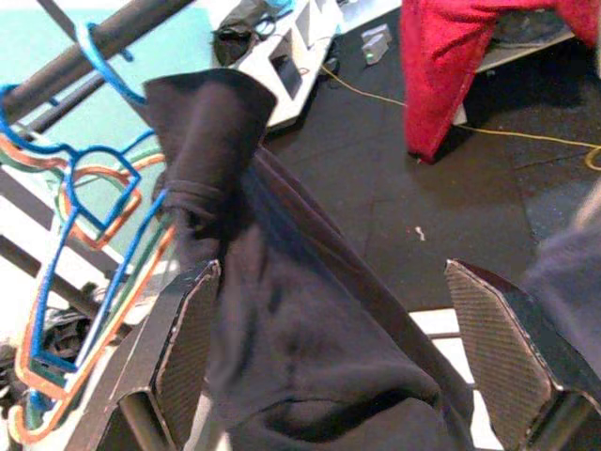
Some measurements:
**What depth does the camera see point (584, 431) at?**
6.9 centimetres

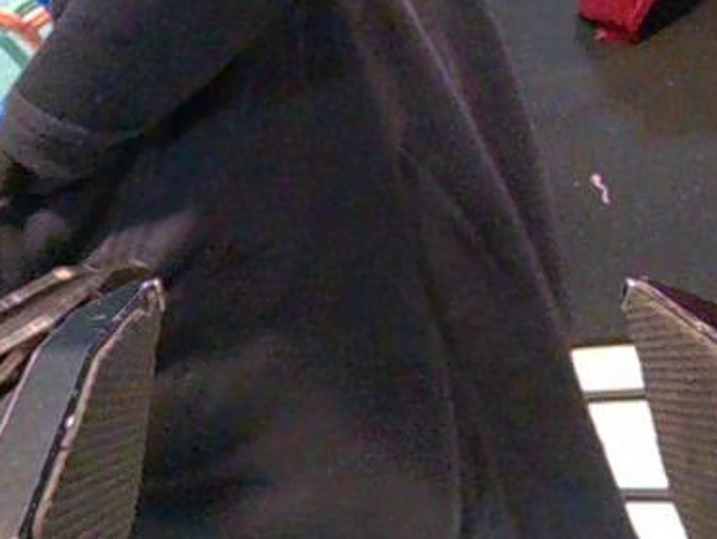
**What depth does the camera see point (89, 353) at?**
8.7 centimetres

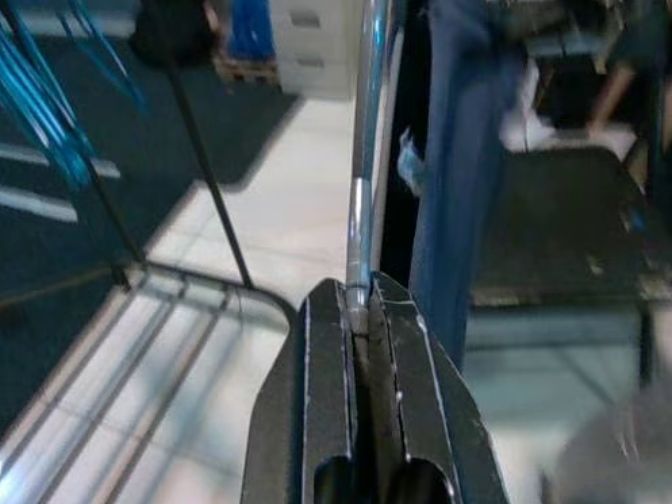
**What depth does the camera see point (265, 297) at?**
115.6 centimetres

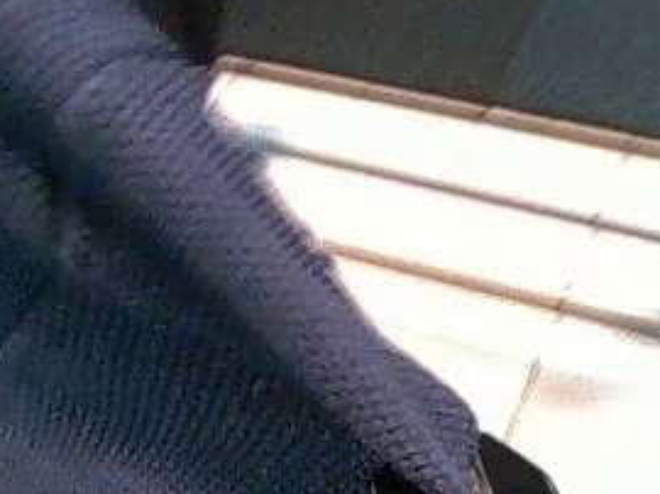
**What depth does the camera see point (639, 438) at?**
91.8 centimetres

